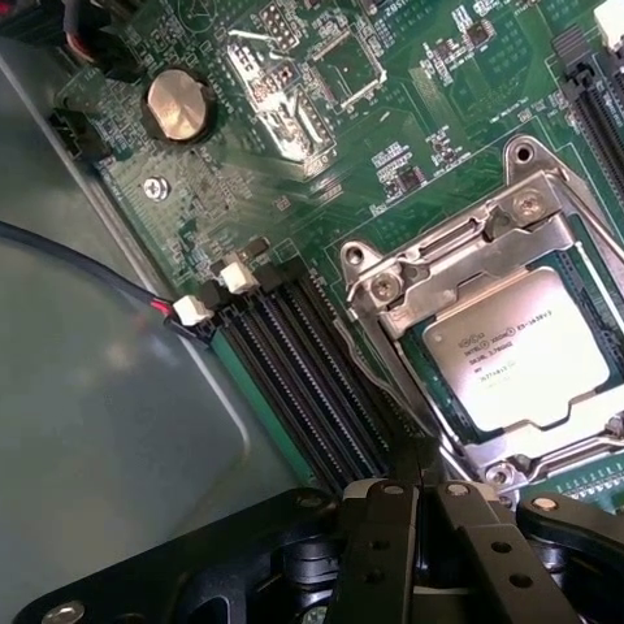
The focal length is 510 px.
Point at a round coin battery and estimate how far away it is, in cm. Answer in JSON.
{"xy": [176, 105], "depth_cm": 15.4}
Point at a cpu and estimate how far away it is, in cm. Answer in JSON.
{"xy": [521, 351], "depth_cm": 14.7}
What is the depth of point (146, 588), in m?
0.077
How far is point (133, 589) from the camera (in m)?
0.076
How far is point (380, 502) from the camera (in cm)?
10.2
